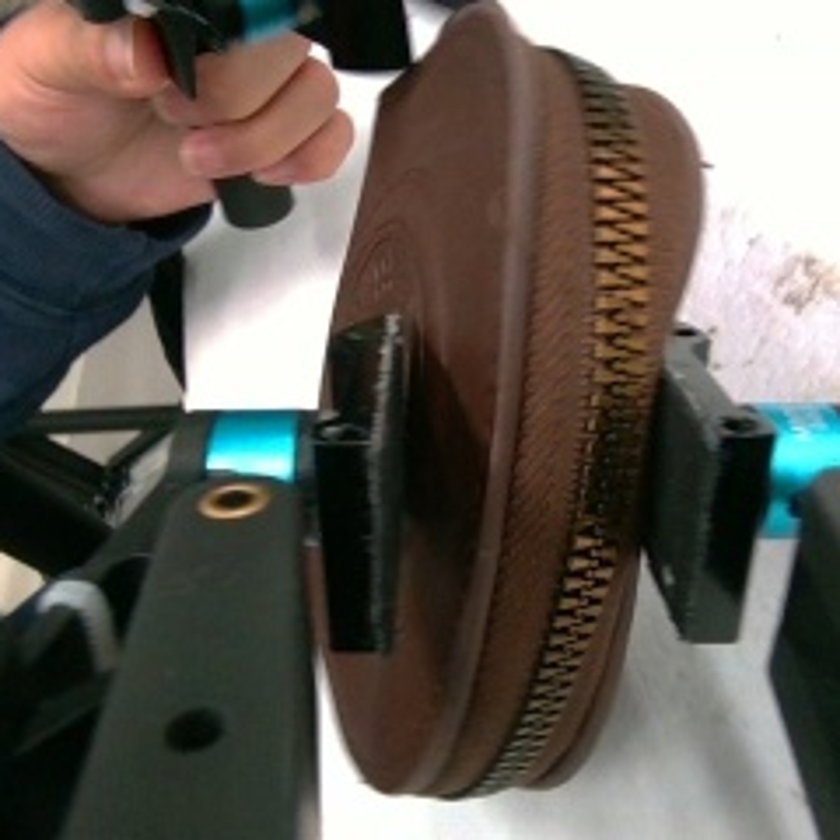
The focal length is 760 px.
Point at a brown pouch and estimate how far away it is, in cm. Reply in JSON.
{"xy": [530, 201], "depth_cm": 9.7}
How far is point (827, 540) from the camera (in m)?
0.069
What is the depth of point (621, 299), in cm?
9.2
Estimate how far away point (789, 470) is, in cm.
8.6
